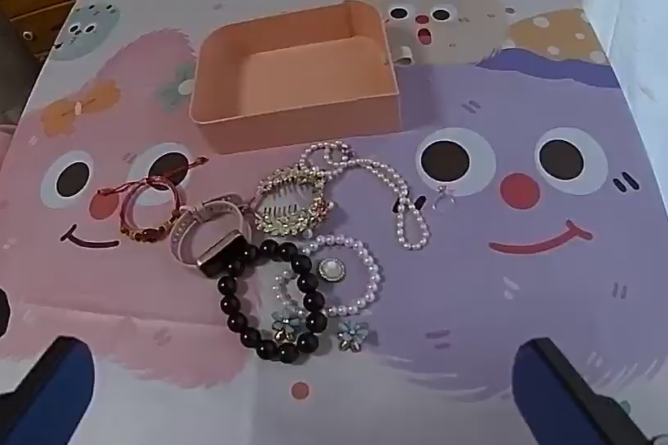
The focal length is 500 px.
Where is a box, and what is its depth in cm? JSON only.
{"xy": [308, 73], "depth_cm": 47.6}
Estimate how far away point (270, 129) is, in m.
0.418
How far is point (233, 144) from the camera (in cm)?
43.4
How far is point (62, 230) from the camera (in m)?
0.443
